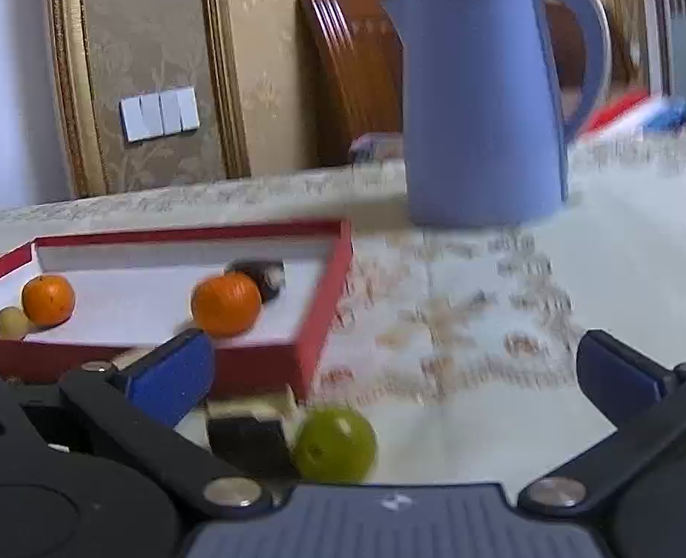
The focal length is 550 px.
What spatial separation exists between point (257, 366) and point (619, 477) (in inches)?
8.48

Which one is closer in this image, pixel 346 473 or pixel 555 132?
pixel 346 473

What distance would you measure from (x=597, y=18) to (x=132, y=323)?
455 mm

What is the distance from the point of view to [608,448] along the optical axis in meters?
0.066

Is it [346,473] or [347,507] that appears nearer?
[347,507]

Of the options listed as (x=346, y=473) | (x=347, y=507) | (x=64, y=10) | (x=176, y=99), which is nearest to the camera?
(x=347, y=507)

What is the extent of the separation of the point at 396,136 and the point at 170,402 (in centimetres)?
128.3

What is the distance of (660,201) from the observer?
0.453 metres

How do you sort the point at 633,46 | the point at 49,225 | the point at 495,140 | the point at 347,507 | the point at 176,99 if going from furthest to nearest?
the point at 633,46, the point at 176,99, the point at 49,225, the point at 495,140, the point at 347,507

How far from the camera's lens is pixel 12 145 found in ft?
3.256

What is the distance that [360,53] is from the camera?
1.322 metres

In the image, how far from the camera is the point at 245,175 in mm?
1266

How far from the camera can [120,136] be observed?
1.061 m

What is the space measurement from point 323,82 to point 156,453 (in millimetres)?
1382

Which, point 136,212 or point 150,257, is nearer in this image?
point 150,257

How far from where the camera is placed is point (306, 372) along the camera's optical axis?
0.271 metres

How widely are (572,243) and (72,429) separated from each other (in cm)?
38.9

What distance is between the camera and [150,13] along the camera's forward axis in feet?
3.379

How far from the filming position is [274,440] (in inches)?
8.20

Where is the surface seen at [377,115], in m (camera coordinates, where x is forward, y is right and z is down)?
(1.349, 0.085, -0.410)

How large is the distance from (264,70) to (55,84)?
0.525 m

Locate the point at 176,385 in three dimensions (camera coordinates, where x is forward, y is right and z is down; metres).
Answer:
(0.109, -0.034, 0.022)

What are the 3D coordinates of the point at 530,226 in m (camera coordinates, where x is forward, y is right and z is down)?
(0.447, 0.158, -0.042)
